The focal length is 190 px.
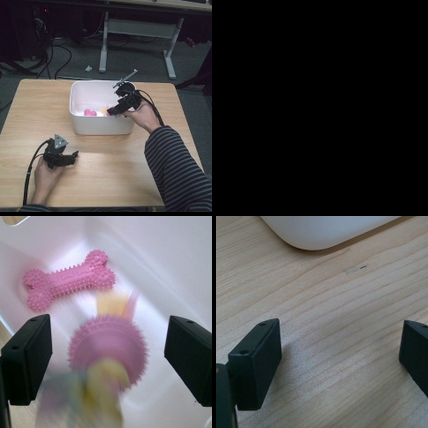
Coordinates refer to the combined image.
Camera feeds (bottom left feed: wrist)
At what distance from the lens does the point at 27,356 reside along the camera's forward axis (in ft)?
0.223

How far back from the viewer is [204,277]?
0.707ft

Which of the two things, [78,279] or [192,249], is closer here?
[192,249]

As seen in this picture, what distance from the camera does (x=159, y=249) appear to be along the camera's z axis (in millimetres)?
239

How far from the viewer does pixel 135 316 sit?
25.9cm

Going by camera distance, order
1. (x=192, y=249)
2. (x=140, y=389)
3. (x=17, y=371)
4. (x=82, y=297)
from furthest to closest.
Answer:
(x=82, y=297) → (x=140, y=389) → (x=192, y=249) → (x=17, y=371)

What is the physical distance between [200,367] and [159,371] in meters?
0.176

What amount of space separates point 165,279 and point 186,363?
196 mm

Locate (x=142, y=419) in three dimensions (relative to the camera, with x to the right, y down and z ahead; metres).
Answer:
(0.040, 0.107, 0.213)

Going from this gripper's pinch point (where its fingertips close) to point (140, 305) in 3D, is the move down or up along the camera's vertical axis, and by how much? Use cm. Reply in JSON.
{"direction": "up", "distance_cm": 2.8}

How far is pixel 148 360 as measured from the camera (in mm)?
246

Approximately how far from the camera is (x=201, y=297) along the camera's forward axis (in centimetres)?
23.7

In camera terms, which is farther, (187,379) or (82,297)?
(82,297)

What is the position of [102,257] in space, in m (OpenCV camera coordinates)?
(-0.005, -0.083, 0.248)

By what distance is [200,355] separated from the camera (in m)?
0.076

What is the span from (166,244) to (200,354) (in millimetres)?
184

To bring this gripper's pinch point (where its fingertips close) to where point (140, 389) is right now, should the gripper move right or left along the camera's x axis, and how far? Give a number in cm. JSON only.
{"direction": "right", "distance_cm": 4.1}

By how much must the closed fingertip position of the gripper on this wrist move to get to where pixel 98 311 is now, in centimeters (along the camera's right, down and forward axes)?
(-1.2, -2.0, 14.6)

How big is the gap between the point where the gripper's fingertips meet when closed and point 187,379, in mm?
48

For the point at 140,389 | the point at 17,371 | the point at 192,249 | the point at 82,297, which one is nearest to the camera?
the point at 17,371

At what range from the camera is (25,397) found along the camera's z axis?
6.9 centimetres

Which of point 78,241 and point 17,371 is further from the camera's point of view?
point 78,241

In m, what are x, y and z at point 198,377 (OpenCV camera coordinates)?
(0.036, 0.021, 0.077)

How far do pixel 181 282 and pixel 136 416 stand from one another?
17.0cm

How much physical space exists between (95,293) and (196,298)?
0.419ft

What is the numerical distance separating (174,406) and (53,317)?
0.177m

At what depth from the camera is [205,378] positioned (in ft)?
0.239
